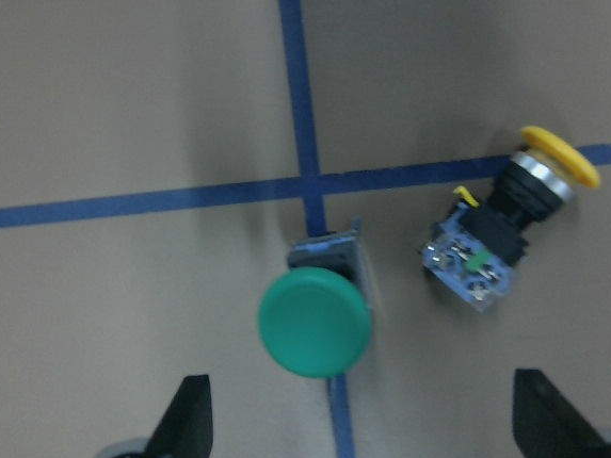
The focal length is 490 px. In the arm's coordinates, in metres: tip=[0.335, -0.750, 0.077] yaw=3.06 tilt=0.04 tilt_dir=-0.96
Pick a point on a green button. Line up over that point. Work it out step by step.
Green button: at (315, 321)
Going straight down, the gripper lands at: (357, 374)
Offset right in the image ≈ -0.014 m
Offset up in the image ≈ 0.019 m
Image right, in the arm's axes = (cos(yaw), sin(yaw)) = (cos(3.06), sin(3.06)) = (-0.997, 0.082)
Image up, in the arm's axes = (-sin(yaw), cos(yaw)) = (-0.082, -0.997)
Move = offset right × image right + offset up × image up = -0.014 × (-0.997, 0.082) + 0.019 × (-0.082, -0.997) = (0.012, -0.020) m
New position = tip + move = (0.335, -0.750) + (0.012, -0.020) = (0.347, -0.770) m
Length of the move = √(0.012² + (-0.020)²) = 0.023 m
Lined up before the move (within 0.02 m)? 0.023 ≥ 0.02, so no
